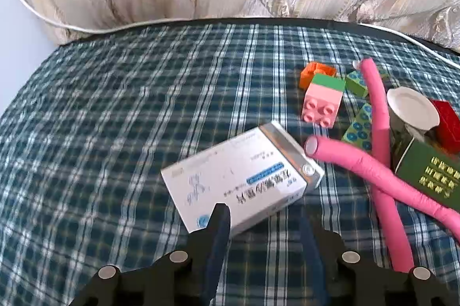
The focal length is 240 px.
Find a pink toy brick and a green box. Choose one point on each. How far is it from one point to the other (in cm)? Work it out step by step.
Pink toy brick: pixel (322, 101), depth ≈ 20.5 cm
Green box: pixel (443, 178), depth ≈ 13.2 cm
Offset in the image plane ≈ 9.5 cm
Depth offset = 20.5 - 13.2 = 7.3 cm
Total distance = √(offset in the image plane² + depth offset²) = √(9.5² + 7.3²) = 12.0 cm
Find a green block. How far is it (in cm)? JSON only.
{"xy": [336, 83], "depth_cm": 21.8}
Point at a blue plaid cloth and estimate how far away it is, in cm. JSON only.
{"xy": [65, 194], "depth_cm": 16.6}
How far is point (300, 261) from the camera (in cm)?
14.7
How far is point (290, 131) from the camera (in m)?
0.219
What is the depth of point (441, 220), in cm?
14.5
